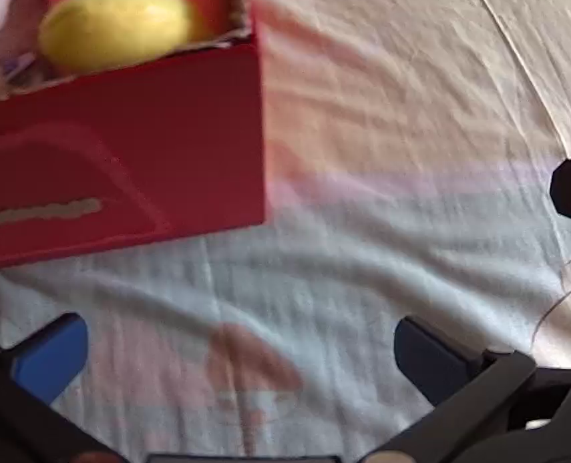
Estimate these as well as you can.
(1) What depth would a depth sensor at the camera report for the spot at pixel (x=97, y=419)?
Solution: around 20.3 cm
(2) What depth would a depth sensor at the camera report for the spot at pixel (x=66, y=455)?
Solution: around 6.1 cm
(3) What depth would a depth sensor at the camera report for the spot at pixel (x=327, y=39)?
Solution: around 27.9 cm
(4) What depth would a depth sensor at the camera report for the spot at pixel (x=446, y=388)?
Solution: around 10.8 cm
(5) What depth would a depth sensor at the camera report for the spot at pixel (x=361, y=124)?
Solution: around 26.1 cm
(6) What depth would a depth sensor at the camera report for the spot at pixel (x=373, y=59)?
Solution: around 27.6 cm
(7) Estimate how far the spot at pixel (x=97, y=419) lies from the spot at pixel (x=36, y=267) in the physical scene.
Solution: around 8.2 cm
